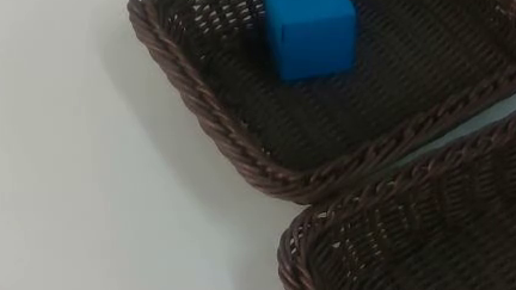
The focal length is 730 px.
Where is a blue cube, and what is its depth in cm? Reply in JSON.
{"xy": [308, 23], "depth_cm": 46.1}
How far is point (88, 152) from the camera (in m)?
0.479
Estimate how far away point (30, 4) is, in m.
0.539
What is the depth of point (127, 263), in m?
0.441
